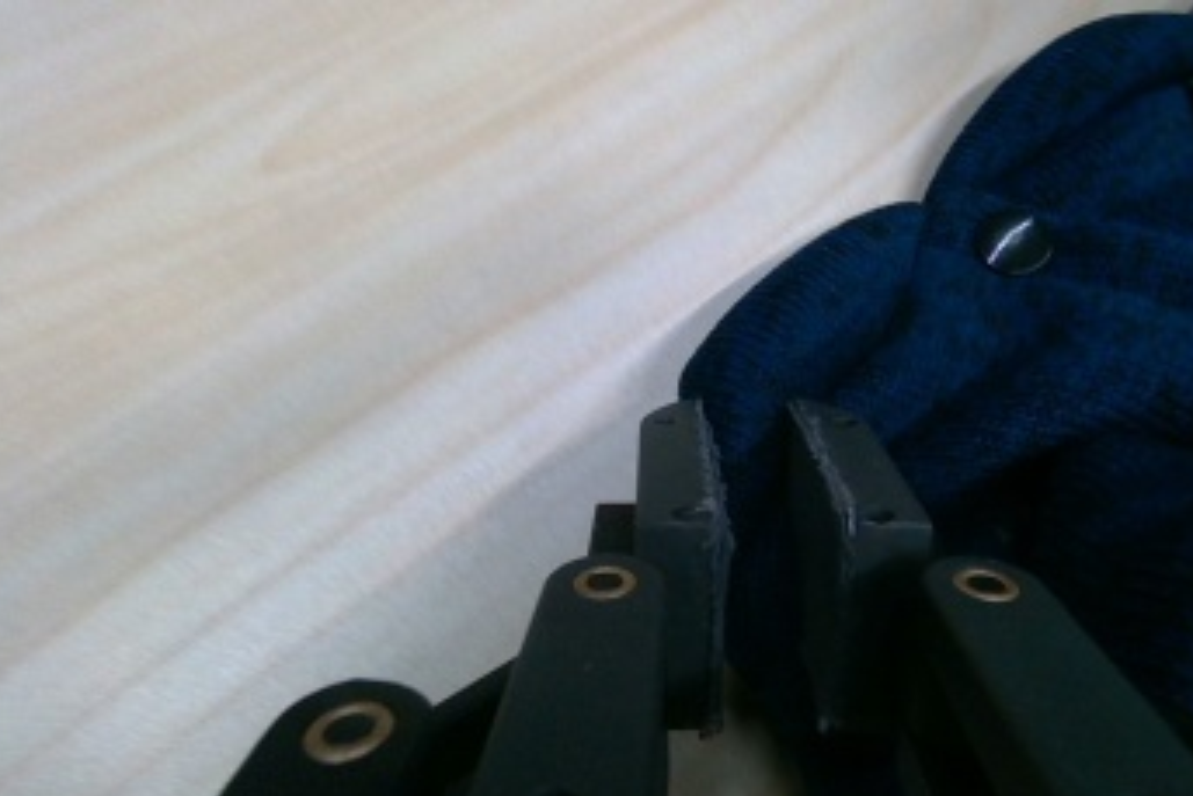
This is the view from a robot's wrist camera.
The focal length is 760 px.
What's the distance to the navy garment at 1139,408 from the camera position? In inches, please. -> 3.6 in
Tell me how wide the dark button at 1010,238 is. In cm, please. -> 1.1 cm
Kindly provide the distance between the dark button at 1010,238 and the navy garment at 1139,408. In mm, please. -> 36 mm
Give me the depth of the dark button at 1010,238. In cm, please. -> 11.5 cm
